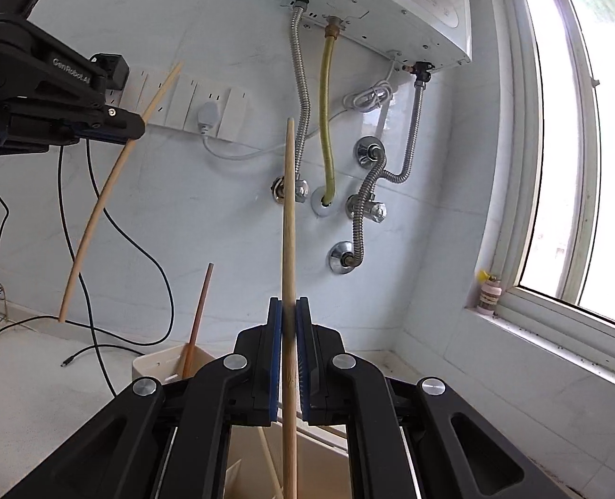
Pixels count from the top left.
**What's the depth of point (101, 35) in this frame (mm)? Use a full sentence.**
Measured from the camera, point (101, 35) is 293 millimetres away.

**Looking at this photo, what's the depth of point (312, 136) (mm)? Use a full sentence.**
Judging by eye, point (312, 136) is 469 millimetres from the camera.

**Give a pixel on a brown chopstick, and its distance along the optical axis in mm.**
(198, 315), 270 millimetres

